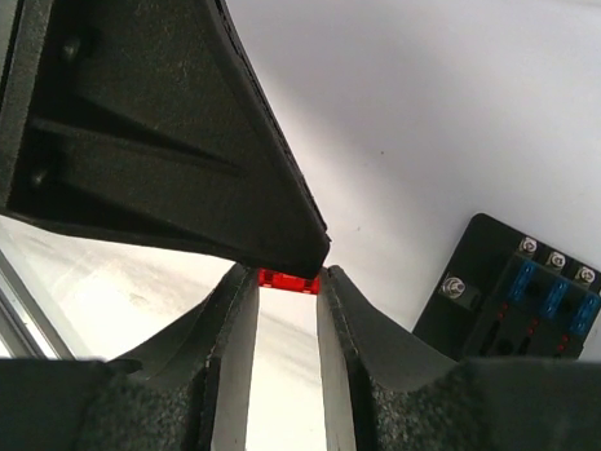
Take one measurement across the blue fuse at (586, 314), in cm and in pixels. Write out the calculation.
True size: about 2.0 cm
Edge pixels: (576, 334), (596, 295)
Size in the image = sqrt((596 - 576)^2 + (334 - 295)^2) = 44 px
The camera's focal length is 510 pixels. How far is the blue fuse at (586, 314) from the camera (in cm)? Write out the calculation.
Distance = focal length * true size / size in the image = 510 * 2.0 / 44 = 23.2 cm
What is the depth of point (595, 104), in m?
0.272
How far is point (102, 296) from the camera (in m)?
0.284
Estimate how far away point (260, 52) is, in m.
0.302
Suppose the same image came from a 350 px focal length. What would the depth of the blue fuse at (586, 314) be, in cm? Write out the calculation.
Distance = focal length * true size / size in the image = 350 * 2.0 / 44 = 15.9 cm
